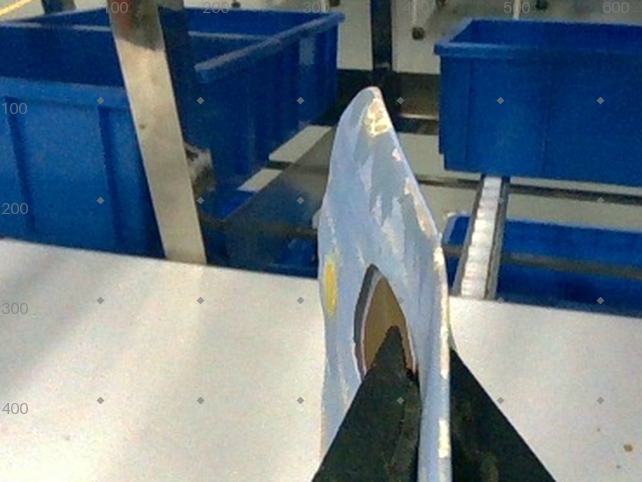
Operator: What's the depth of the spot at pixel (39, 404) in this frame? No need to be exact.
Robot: Approximately 47 centimeters.
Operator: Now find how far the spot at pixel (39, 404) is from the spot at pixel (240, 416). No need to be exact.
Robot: Approximately 13 centimeters.
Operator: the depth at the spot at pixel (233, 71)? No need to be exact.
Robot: Approximately 78 centimeters.
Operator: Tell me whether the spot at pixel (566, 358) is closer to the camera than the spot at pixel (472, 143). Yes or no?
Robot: Yes.
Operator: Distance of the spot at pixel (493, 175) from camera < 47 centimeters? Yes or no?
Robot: No.
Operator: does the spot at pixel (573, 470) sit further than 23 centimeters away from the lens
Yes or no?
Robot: Yes.
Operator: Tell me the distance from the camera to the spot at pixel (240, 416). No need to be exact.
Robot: Approximately 44 centimeters.
